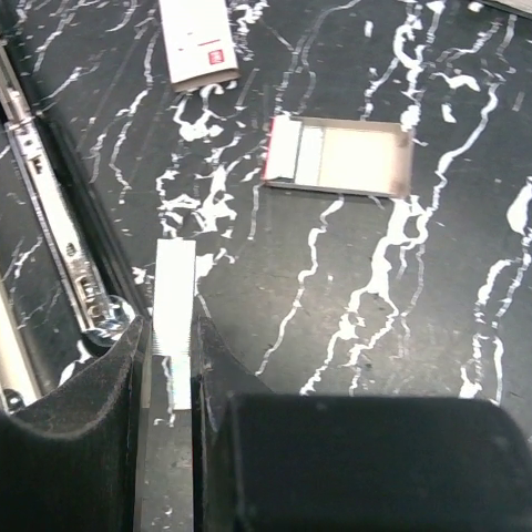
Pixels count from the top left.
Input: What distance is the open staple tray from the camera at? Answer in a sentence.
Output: The picture puts the open staple tray at a depth of 26.3cm.
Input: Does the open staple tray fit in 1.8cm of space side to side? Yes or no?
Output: no
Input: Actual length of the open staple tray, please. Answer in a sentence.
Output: Based on the photo, the length of the open staple tray is estimated at 7.6cm.
